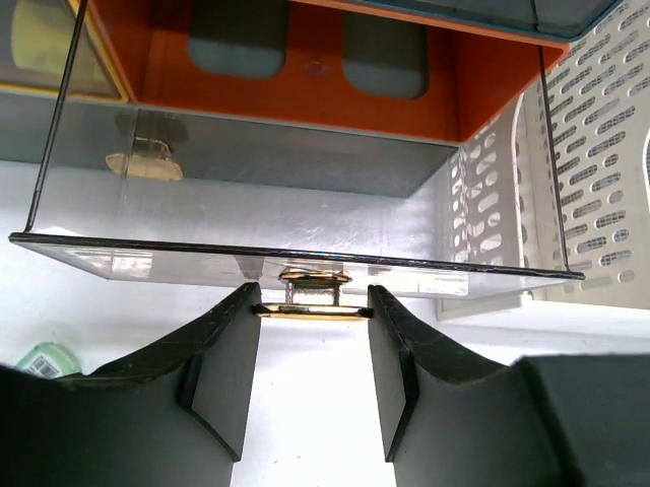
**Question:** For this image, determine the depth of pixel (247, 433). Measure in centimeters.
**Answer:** 22.7 centimeters.

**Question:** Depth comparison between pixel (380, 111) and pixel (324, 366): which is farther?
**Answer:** Pixel (324, 366).

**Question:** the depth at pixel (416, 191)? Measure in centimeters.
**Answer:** 26.5 centimeters.

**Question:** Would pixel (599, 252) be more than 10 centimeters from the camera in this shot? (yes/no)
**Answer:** Yes.

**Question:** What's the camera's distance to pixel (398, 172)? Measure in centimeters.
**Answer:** 23.9 centimeters.

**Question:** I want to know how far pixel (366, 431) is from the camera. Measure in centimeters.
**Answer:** 24.0 centimeters.

